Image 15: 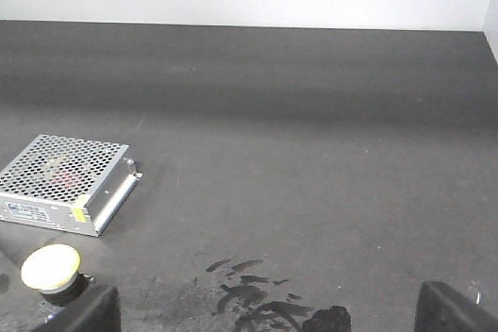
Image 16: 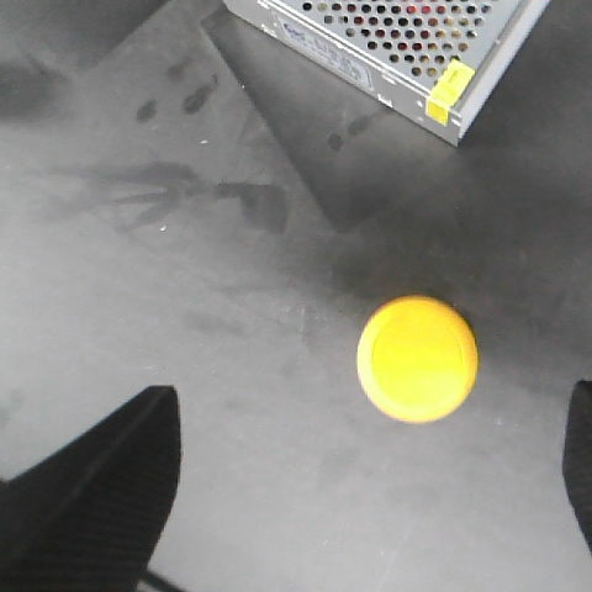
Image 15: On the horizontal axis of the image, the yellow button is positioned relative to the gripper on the left.
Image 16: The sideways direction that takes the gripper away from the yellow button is left.
